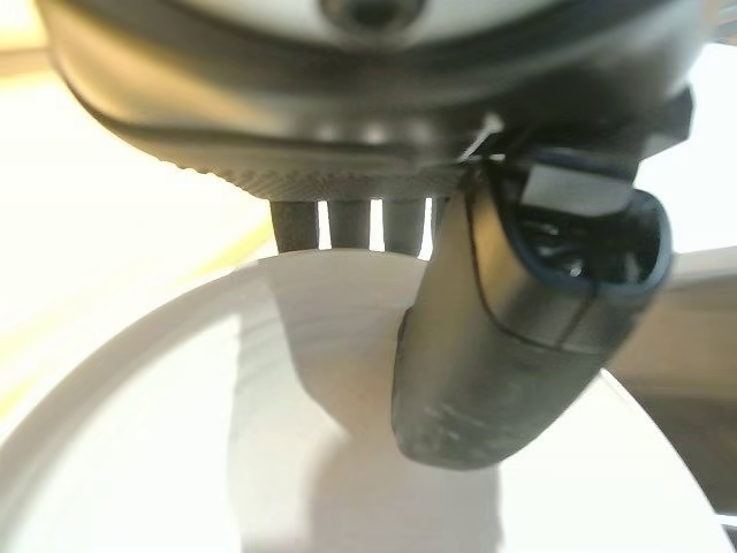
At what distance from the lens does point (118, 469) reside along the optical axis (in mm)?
86

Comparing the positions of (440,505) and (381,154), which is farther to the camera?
(440,505)

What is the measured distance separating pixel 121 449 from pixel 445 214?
3.83 inches

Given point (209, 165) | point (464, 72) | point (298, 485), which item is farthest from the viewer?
point (298, 485)

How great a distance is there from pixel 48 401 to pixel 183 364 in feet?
0.092

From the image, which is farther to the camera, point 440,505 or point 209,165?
point 440,505

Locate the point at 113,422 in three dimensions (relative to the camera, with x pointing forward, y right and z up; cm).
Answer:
(8.9, -6.8, -3.4)

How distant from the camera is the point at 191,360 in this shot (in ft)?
0.321

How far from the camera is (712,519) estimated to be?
10.1cm

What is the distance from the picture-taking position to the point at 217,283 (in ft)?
0.324

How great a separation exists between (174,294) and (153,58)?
64mm

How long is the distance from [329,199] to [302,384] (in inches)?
2.11

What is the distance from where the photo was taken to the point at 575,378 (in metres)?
0.063

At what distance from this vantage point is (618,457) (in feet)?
0.360

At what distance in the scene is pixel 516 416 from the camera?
7.1 cm

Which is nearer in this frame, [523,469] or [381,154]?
[381,154]

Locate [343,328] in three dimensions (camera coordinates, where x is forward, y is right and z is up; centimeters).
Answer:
(10.4, -1.2, -1.2)

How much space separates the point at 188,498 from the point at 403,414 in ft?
0.193

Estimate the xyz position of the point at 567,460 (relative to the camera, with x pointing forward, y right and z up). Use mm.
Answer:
(109, 57, -53)

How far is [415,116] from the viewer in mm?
52

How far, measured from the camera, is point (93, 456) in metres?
0.085

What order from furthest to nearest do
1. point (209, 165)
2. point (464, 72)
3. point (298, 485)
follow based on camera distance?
point (298, 485), point (209, 165), point (464, 72)

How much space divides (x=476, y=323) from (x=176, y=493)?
0.087m
